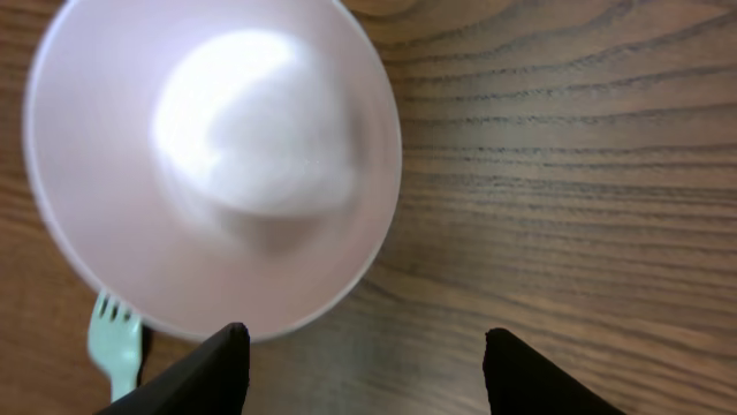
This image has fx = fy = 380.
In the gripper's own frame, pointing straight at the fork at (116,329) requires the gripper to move down.
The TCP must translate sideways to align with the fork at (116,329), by 11.5 cm to the left.
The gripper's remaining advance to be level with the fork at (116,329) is 5.7 cm.
